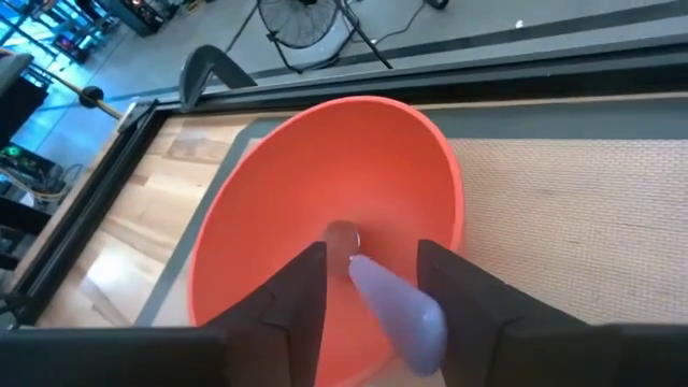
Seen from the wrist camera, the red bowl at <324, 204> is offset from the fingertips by 2.2 centimetres to the left.
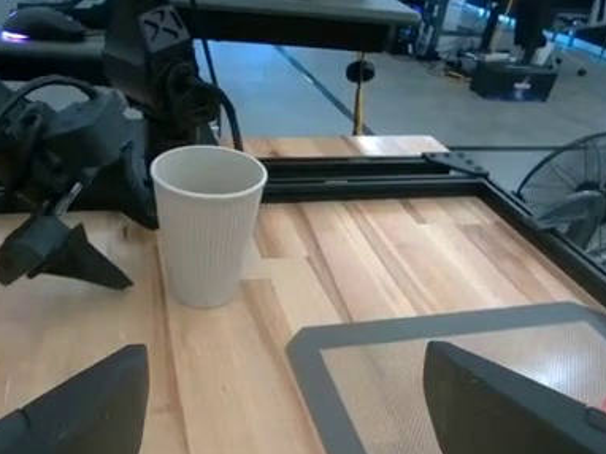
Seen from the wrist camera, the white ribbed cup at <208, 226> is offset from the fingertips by 3.4 centimetres to the left.
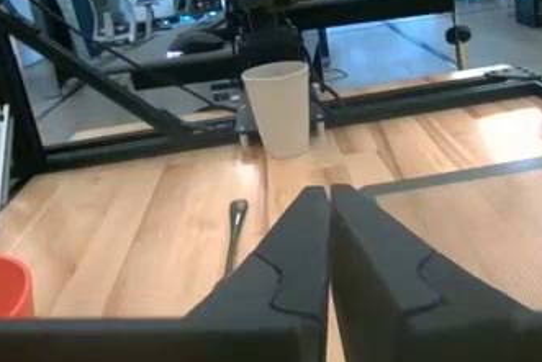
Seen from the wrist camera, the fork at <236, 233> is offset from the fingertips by 5.4 centimetres to the left.
